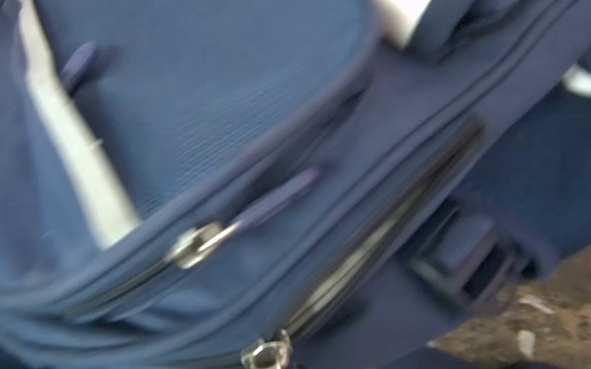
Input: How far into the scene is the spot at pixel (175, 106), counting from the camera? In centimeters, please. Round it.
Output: 9 cm
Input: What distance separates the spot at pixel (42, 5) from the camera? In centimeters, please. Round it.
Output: 15 cm
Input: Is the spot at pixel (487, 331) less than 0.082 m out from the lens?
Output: no
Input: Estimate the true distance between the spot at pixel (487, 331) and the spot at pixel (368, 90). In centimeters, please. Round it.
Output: 16 cm
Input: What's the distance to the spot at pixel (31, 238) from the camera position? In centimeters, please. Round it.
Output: 8 cm
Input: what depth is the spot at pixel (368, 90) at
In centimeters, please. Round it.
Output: 9 cm
